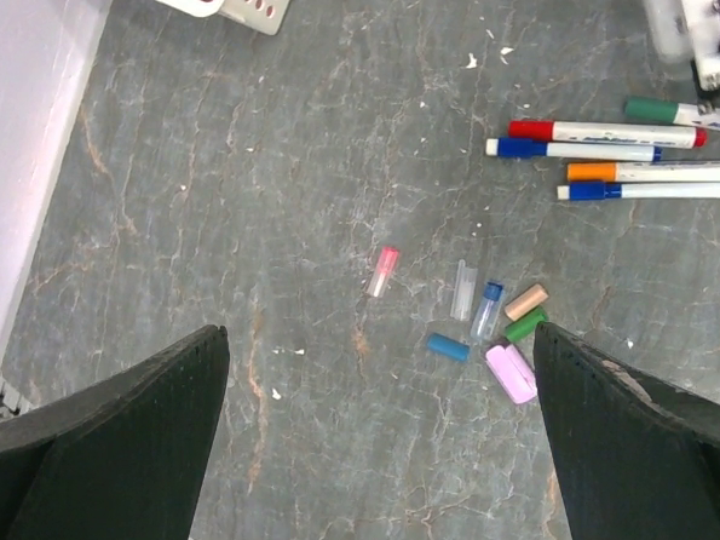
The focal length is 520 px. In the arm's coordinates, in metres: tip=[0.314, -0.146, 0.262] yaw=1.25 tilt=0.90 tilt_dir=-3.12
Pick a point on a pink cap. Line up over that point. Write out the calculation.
Pink cap: at (507, 363)
Where the gripper would land: (514, 276)
Offset right in the image ~ -0.001 m
Offset up in the image ~ -0.060 m
Image right, in the arm's axes = (cos(yaw), sin(yaw)) = (cos(1.25), sin(1.25)) = (0.315, 0.949)
Image up, in the arm's axes = (-sin(yaw), cos(yaw)) = (-0.949, 0.315)
Move = offset right * image right + offset up * image up = -0.001 * (0.315, 0.949) + (-0.060) * (-0.949, 0.315) = (0.057, -0.020) m
New position = tip + move = (0.314, -0.146) + (0.057, -0.020) = (0.371, -0.166) m
Distance to move = sqrt(0.057**2 + (-0.020)**2) = 0.060 m
Lined up to begin with (within 0.02 m)? 0.060 >= 0.02, so no
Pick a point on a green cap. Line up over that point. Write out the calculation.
Green cap: at (522, 327)
Where the gripper would land: (514, 276)
Offset right in the image ~ 0.008 m
Offset up in the image ~ -0.035 m
Image right, in the arm's axes = (cos(yaw), sin(yaw)) = (cos(1.25), sin(1.25)) = (0.315, 0.949)
Image up, in the arm's axes = (-sin(yaw), cos(yaw)) = (-0.949, 0.315)
Move = offset right * image right + offset up * image up = 0.008 * (0.315, 0.949) + (-0.035) * (-0.949, 0.315) = (0.036, -0.003) m
New position = tip + move = (0.314, -0.146) + (0.036, -0.003) = (0.350, -0.149) m
Distance to move = sqrt(0.036**2 + (-0.003)**2) = 0.036 m
Lined up to begin with (within 0.02 m)? 0.036 >= 0.02, so no
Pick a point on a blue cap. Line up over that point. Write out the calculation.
Blue cap: at (586, 190)
Where the gripper would land: (514, 276)
Offset right in the image ~ 0.049 m
Offset up in the image ~ 0.059 m
Image right, in the arm's axes = (cos(yaw), sin(yaw)) = (cos(1.25), sin(1.25)) = (0.315, 0.949)
Image up, in the arm's axes = (-sin(yaw), cos(yaw)) = (-0.949, 0.315)
Move = offset right * image right + offset up * image up = 0.049 * (0.315, 0.949) + 0.059 * (-0.949, 0.315) = (-0.041, 0.065) m
New position = tip + move = (0.314, -0.146) + (-0.041, 0.065) = (0.273, -0.081) m
Distance to move = sqrt((-0.041)**2 + 0.065**2) = 0.077 m
Lined up to begin with (within 0.02 m)? 0.077 >= 0.02, so no
